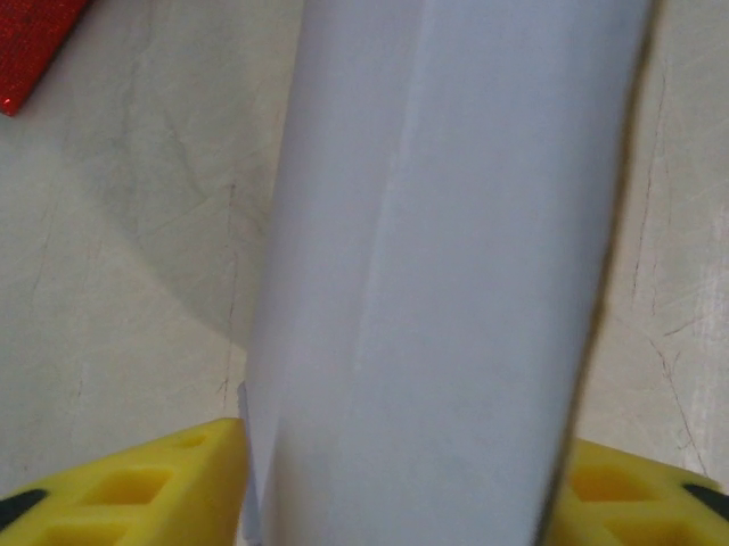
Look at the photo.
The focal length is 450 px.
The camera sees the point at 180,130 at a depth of 24 centimetres.
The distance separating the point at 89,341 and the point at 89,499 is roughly 19 centimetres.
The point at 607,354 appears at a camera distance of 17 centimetres.
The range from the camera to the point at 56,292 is 24 centimetres.
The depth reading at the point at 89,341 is 23 centimetres.
